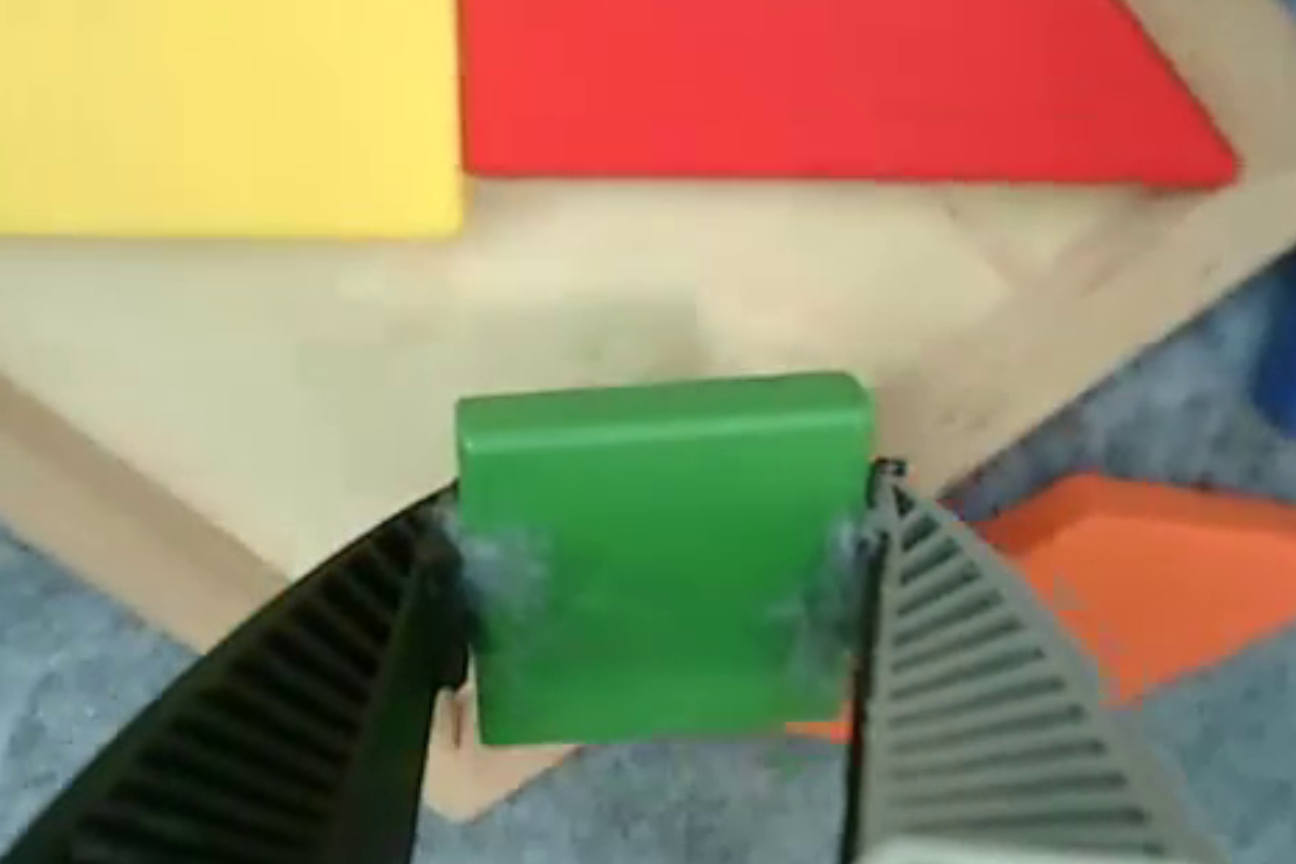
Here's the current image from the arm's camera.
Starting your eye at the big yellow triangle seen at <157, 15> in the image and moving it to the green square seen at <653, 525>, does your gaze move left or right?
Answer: Right
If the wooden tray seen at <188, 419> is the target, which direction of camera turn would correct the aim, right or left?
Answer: Left
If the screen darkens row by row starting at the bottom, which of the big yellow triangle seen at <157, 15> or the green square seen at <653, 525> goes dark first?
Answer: The green square
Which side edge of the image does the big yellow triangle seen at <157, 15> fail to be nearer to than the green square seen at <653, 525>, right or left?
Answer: Right
